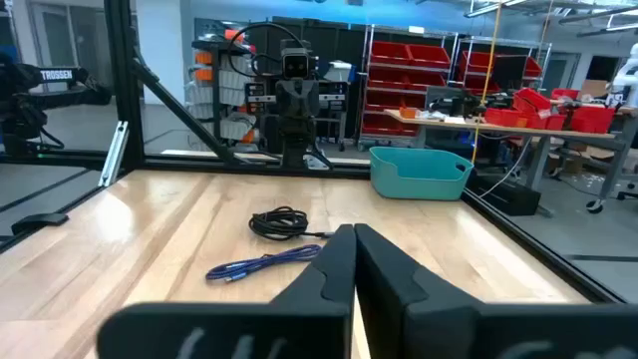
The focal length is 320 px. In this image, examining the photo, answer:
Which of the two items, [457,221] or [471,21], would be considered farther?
[471,21]

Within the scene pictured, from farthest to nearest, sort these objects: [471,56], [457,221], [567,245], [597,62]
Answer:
[597,62]
[471,56]
[567,245]
[457,221]

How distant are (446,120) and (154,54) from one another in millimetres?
3300

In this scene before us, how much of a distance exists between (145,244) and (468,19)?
4634 mm

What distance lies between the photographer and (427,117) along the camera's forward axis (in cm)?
234.0

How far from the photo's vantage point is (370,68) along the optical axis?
3.49 meters

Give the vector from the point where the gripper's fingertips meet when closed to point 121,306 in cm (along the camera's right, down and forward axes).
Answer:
(-21.2, 10.7, 21.6)

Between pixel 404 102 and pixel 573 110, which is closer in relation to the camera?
pixel 573 110

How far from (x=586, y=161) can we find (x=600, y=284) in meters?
3.58

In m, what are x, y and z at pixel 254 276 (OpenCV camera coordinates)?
(-0.079, 0.112, 0.387)

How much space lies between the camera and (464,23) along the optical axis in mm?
4011

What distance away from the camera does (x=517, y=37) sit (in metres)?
4.29

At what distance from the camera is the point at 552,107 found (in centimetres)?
239.2

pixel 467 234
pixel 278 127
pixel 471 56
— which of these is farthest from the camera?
pixel 471 56

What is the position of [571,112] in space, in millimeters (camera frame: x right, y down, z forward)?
(1827, -512, 2349)

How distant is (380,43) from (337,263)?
3.73 meters

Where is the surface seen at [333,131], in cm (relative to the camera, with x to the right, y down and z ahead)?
(13.6, -57.2, 365.6)

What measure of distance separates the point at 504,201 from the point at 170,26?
12.753ft

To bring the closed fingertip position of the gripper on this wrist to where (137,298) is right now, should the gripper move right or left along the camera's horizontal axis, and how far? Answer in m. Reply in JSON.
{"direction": "left", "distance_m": 0.203}

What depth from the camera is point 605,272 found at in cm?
188.2

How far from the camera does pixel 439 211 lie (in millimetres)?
614

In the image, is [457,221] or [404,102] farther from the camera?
[404,102]

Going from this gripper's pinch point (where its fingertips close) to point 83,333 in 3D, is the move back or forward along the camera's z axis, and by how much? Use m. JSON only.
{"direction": "forward", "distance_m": 0.181}

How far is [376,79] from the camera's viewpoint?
11.570 feet

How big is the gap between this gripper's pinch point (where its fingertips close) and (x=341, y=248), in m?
0.03

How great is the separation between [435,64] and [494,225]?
332.1 centimetres

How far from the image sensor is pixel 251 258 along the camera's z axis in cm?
40.4
